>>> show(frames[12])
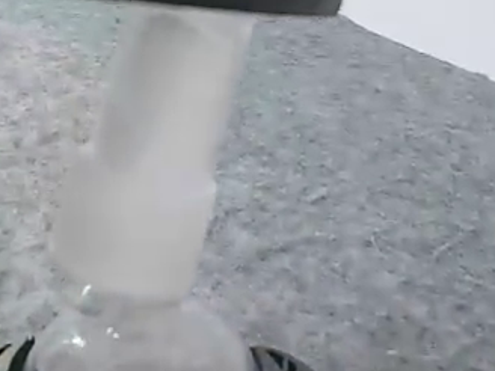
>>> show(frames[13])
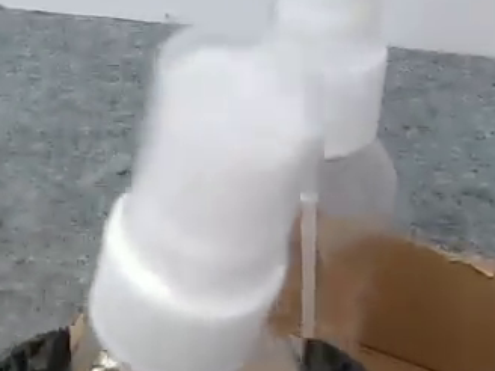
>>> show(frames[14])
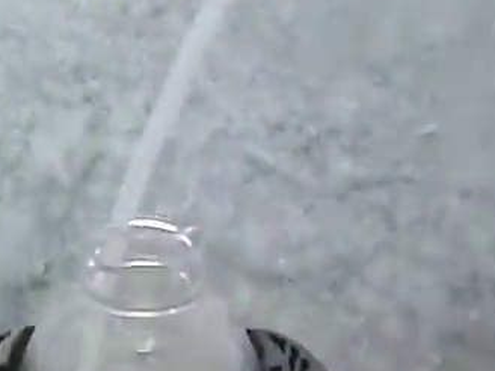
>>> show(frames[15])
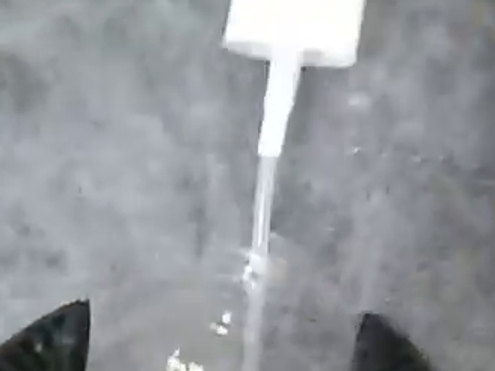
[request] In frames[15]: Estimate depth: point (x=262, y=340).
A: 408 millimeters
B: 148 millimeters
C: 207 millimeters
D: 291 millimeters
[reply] B
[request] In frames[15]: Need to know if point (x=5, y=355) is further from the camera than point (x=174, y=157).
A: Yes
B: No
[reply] B
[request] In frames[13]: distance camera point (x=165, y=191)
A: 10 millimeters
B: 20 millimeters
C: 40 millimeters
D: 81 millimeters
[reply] D
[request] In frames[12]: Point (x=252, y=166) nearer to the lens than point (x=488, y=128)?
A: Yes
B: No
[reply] A
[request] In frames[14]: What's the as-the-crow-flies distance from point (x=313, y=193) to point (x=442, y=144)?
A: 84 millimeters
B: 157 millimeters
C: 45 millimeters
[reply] A
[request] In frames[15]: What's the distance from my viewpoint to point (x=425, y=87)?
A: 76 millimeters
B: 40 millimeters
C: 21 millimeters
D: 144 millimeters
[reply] D
